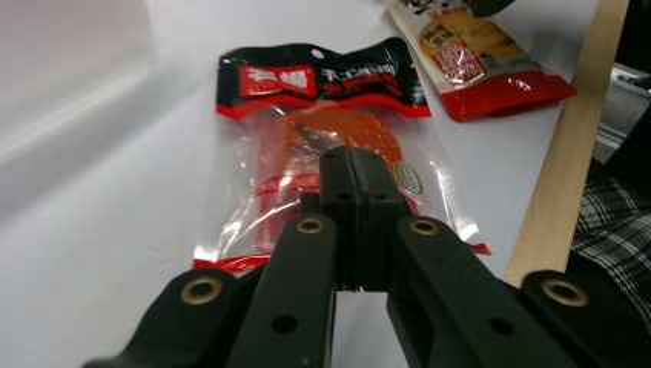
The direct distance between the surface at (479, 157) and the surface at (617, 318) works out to 146 mm.
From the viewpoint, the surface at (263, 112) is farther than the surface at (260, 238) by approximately 40 mm.
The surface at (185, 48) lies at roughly 214 mm from the camera.
